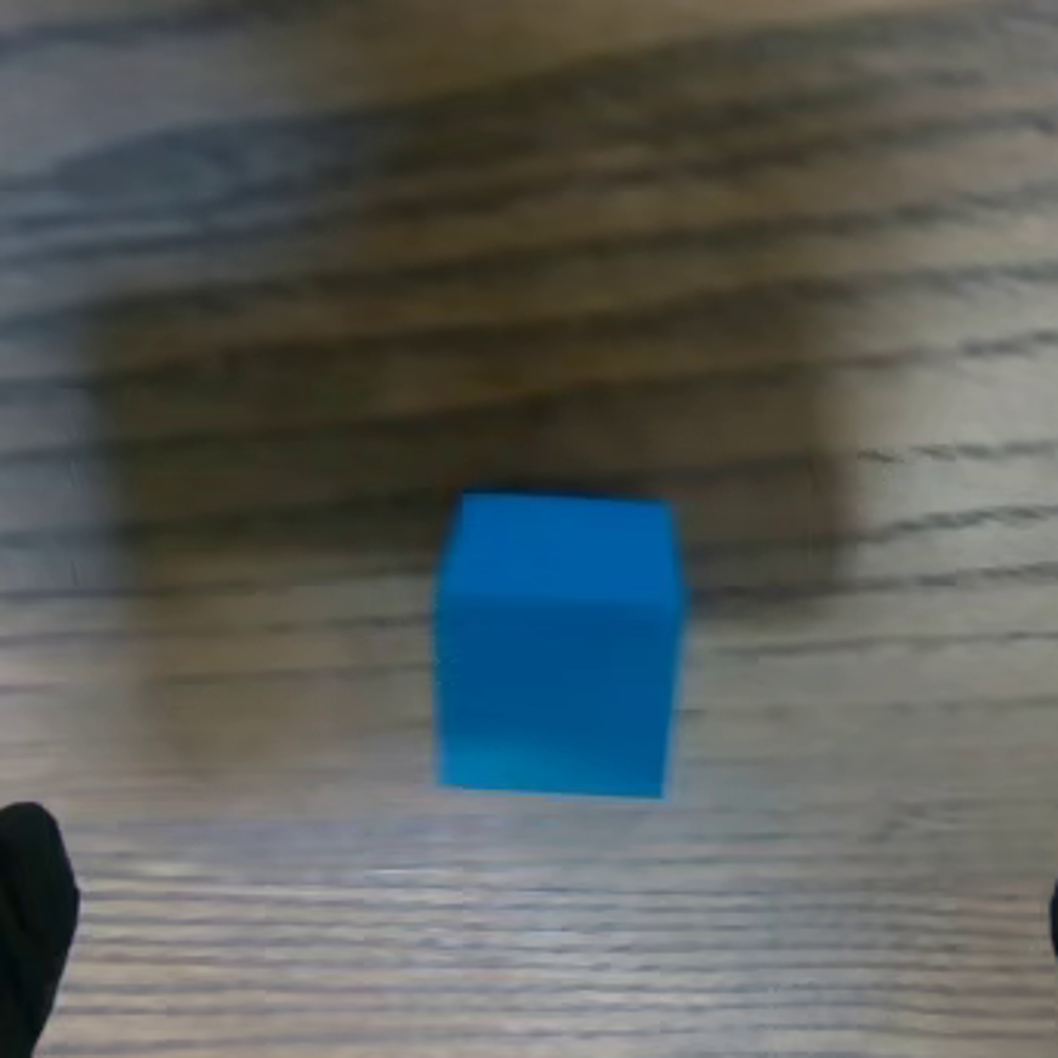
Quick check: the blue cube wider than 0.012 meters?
Yes.
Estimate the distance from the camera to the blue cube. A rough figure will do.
0.11 meters.
